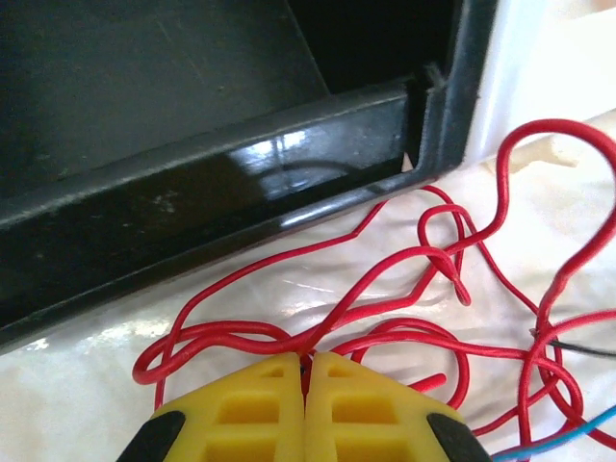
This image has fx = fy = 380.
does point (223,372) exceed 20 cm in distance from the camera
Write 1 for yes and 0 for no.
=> 0
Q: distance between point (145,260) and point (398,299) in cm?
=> 7.3
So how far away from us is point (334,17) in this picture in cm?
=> 10.2
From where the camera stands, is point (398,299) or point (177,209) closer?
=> point (177,209)
